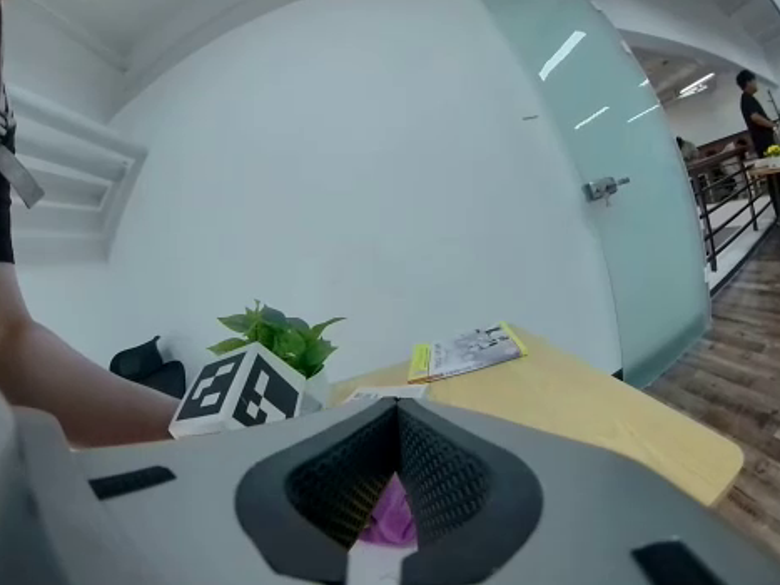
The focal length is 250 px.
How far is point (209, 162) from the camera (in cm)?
92.9
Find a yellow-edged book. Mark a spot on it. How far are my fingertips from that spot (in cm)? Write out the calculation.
Where the fingertips would meet: pixel (388, 398), depth ≈ 10.7 cm
Yellow-edged book: pixel (468, 350), depth ≈ 58.6 cm
Forward = object depth - fingertip depth = 58.6 - 10.7 = 47.9 cm
Right of the fingertips ≈ 16.3 cm
Down from the fingertips ≈ 11.6 cm
Total distance = √(forward² + right² + down²) = √(47.9² + 16.3² + 11.6²) = 51.9 cm
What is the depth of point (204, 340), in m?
0.979
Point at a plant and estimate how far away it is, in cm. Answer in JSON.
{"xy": [279, 338], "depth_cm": 46.2}
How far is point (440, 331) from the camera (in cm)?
100.6
